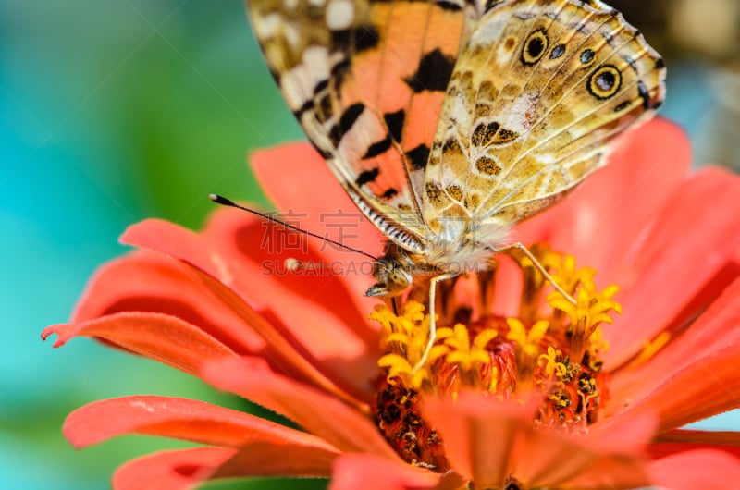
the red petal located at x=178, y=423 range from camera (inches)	3.4
